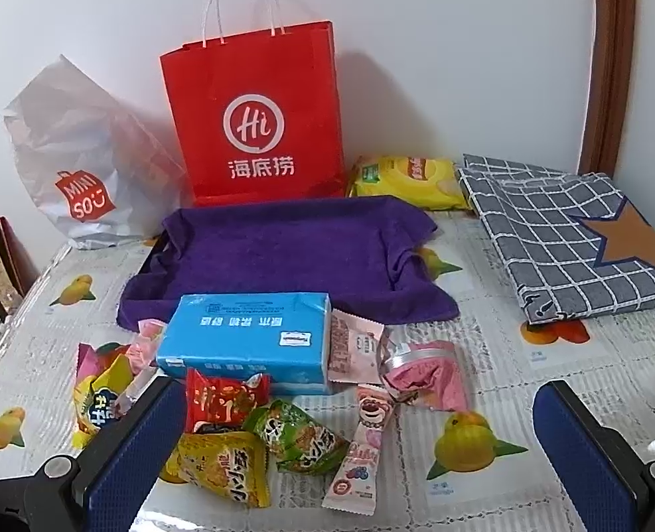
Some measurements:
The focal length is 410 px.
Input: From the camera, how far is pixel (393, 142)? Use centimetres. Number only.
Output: 65
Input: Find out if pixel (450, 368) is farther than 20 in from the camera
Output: No.
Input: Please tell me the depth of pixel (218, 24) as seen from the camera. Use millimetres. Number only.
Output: 538
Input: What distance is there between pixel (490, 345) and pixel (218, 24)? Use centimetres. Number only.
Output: 59
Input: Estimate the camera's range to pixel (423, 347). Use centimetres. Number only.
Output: 33
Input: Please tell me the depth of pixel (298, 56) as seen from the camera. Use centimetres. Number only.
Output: 45
